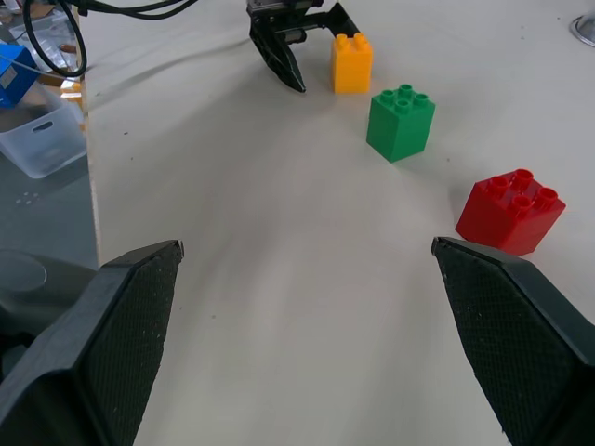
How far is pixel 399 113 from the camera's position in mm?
245

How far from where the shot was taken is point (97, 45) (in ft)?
1.39

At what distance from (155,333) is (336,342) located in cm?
11.2

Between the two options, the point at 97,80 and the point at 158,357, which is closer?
the point at 158,357

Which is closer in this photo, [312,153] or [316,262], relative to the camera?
[316,262]

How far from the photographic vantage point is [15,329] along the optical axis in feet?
1.13

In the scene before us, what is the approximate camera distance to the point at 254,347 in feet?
0.58

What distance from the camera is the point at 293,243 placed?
218mm

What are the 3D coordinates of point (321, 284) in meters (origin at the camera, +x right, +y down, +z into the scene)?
(0.016, 0.034, 0.198)

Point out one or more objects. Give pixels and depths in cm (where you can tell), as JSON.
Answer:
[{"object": "red cube", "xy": [510, 211], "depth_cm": 18.2}, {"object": "clear plastic box", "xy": [42, 139]}]

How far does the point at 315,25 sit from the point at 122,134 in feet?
0.69

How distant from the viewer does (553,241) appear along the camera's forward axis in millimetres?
211

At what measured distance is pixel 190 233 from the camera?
0.23 meters

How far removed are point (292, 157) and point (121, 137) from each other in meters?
0.14

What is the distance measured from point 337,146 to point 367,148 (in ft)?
0.07

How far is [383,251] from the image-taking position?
0.21m

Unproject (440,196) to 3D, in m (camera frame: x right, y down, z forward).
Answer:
(0.097, -0.016, 0.240)

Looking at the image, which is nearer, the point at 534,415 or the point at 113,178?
the point at 534,415
